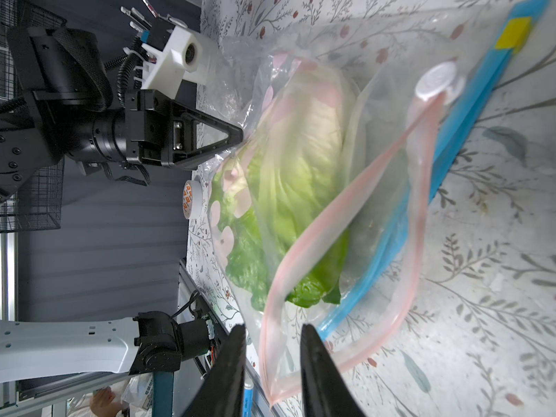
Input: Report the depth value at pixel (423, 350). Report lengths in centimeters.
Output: 16.7 centimeters
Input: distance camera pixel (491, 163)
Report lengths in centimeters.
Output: 13.9 centimeters
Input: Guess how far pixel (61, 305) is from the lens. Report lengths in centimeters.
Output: 56.9 centimeters
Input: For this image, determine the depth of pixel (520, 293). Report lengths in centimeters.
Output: 12.9 centimeters
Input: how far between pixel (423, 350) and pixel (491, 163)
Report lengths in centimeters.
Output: 12.3 centimeters
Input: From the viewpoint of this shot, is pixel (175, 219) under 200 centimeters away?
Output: Yes
